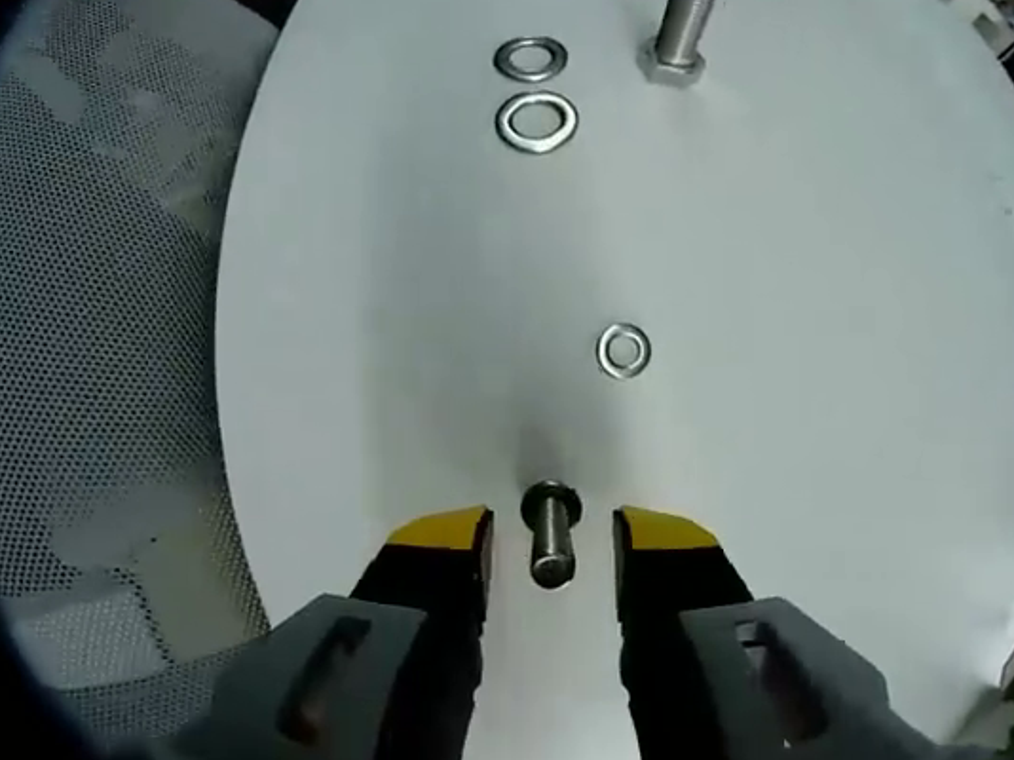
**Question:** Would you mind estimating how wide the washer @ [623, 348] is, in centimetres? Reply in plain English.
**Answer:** The real width of the washer @ [623, 348] is roughly 2.0cm.

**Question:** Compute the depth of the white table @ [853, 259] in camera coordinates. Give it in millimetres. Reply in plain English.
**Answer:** The estimated depth of the white table @ [853, 259] from the camera is 149mm.

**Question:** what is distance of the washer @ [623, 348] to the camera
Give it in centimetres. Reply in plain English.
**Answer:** Along the camera's viewing axis, the washer @ [623, 348] is 14.3cm out.

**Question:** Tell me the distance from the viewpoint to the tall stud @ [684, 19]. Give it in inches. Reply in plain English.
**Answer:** Relative to the camera, the tall stud @ [684, 19] sits at a depth of 5.0in.

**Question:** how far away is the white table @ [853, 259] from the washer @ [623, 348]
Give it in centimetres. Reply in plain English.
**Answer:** Straight-line distance, the washer @ [623, 348] to the white table @ [853, 259]: 12.9cm.

